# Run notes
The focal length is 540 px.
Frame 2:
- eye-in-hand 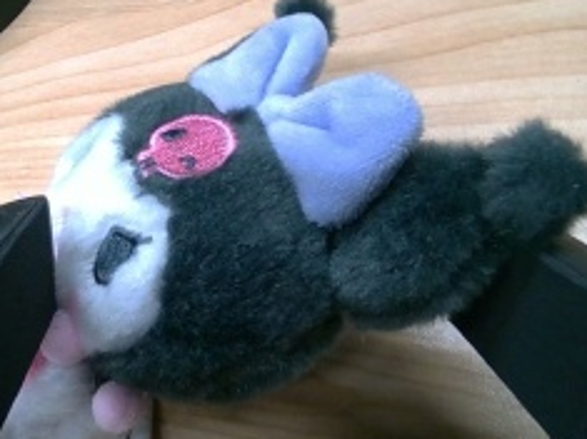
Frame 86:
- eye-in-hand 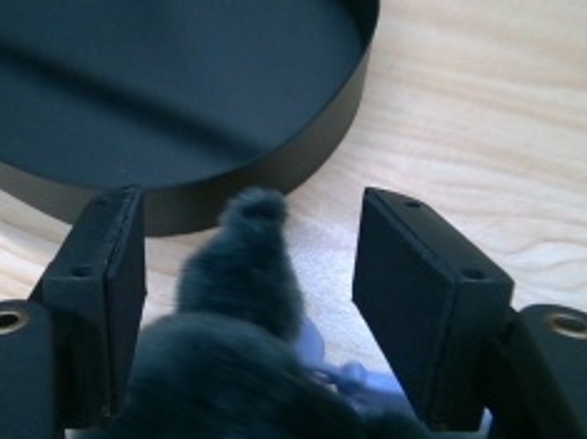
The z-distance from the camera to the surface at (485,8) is 0.225 metres.
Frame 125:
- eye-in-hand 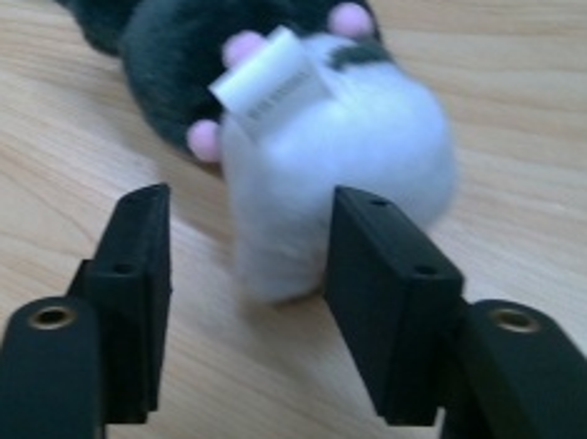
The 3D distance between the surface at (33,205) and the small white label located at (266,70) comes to 0.095 metres.
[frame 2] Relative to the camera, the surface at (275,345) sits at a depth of 0.084 metres.
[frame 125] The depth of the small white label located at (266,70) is 0.101 metres.
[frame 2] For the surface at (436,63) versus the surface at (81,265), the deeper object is the surface at (436,63).
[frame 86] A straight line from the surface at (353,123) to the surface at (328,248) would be 0.050 metres long.
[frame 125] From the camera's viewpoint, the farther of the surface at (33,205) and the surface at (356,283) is the surface at (33,205).
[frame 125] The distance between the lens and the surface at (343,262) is 0.092 metres.
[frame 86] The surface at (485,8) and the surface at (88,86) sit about 0.158 metres from each other.
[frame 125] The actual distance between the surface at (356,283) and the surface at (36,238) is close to 0.105 metres.
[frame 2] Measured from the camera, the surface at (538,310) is 0.080 metres away.
